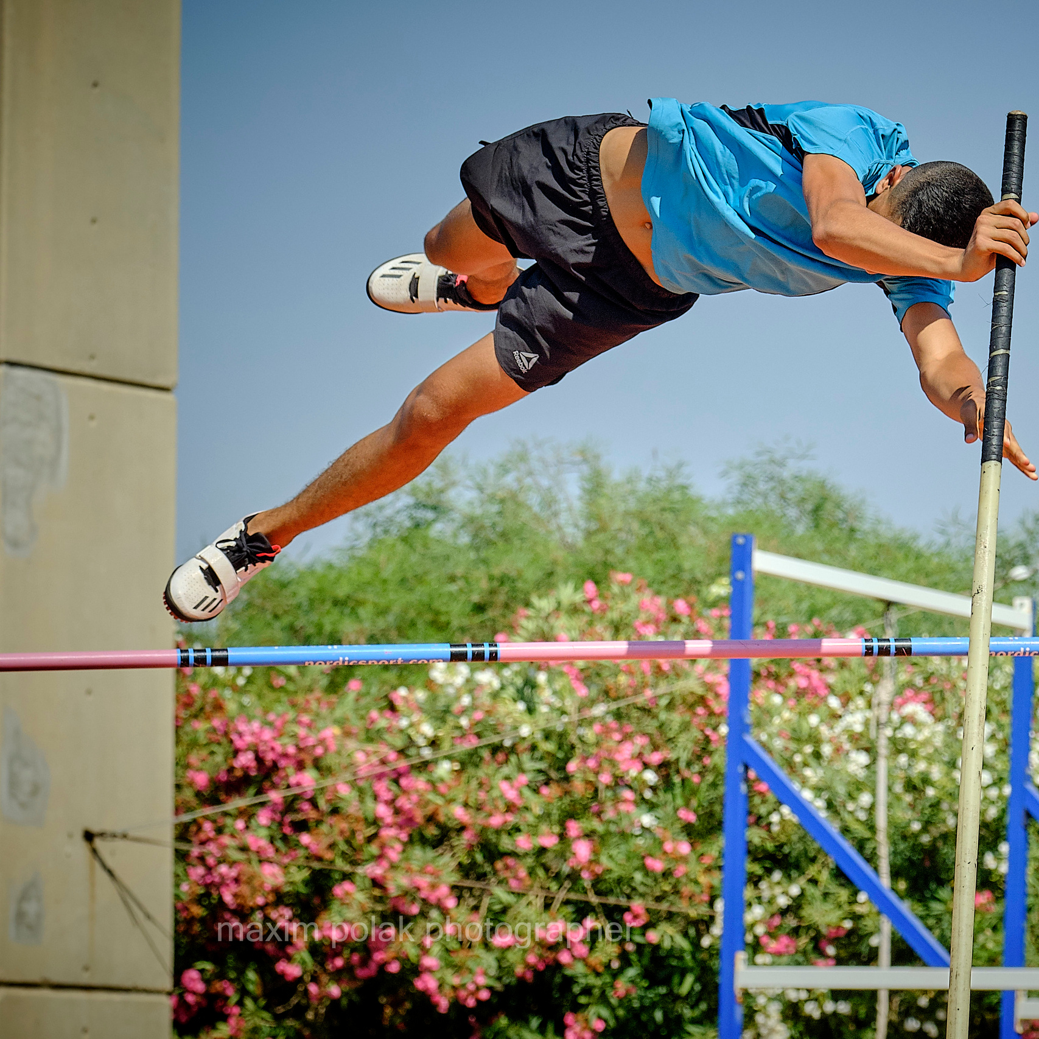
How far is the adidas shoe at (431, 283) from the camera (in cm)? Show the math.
Opposite edges: (382, 308), (497, 304)
Actual span across the view ~ 17.8 cm
Apparent span = sqrt((497 - 382)**2 + (308 - 304)**2) = 115 px
Focal length ~ 6480 px
Depth = focal length * actual span / apparent span = 6480 * 17.8 / 115 = 1003.0 cm
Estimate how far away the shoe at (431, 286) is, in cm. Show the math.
Opposite edges: (382, 308), (497, 304)
Actual span across the view ~ 17.7 cm
Apparent span = sqrt((497 - 382)**2 + (308 - 304)**2) = 115 px
Depth = focal length * actual span / apparent span = 6480 * 17.7 / 115 = 997.4 cm
